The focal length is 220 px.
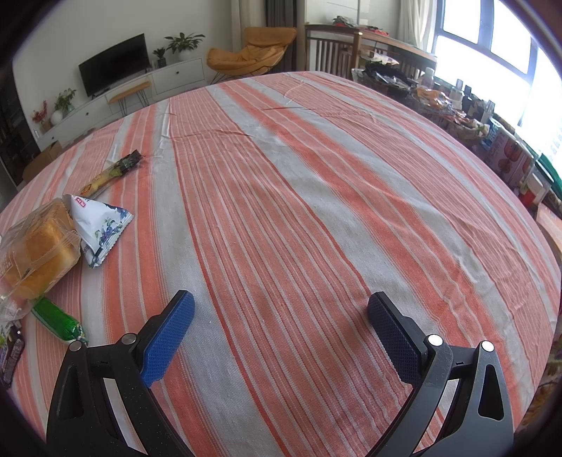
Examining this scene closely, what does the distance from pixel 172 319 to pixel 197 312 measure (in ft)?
0.094

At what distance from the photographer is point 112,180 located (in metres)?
0.186

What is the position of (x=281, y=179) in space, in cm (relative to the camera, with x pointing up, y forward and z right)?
(4.4, 17.7, 0.2)

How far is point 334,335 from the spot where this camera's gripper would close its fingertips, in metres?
0.043

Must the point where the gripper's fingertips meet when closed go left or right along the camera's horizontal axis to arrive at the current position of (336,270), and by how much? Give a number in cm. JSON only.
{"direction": "right", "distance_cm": 3.4}

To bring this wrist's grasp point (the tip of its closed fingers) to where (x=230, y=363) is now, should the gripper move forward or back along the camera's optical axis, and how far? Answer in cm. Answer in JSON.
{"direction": "back", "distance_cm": 3.4}

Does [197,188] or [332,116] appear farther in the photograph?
[332,116]

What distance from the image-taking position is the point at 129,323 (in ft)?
0.343

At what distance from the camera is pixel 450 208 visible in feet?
0.513

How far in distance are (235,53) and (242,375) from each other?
2.308 m

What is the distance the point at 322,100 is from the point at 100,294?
37.9 cm

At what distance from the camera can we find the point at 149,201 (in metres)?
0.167

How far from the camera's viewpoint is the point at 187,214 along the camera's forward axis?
0.156 meters

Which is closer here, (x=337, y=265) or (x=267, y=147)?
(x=337, y=265)

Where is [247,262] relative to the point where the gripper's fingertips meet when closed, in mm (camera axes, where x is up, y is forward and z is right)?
(18, 2, -20)

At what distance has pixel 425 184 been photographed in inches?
6.91

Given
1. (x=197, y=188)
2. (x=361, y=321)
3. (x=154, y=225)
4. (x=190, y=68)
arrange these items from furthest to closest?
(x=190, y=68) > (x=197, y=188) > (x=154, y=225) > (x=361, y=321)

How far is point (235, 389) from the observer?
87mm

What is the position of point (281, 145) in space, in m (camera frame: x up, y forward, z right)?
(0.089, 0.210, 0.003)

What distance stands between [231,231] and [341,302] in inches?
3.34

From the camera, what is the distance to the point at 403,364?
0.213 ft

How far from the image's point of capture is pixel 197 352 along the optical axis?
98 millimetres

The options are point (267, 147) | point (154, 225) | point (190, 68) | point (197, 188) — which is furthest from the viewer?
point (190, 68)

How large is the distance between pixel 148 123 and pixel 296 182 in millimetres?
297

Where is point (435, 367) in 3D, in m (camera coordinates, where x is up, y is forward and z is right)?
(-0.045, 0.047, 0.053)

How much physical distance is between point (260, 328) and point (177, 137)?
24.5 centimetres

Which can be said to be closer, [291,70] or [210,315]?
[210,315]
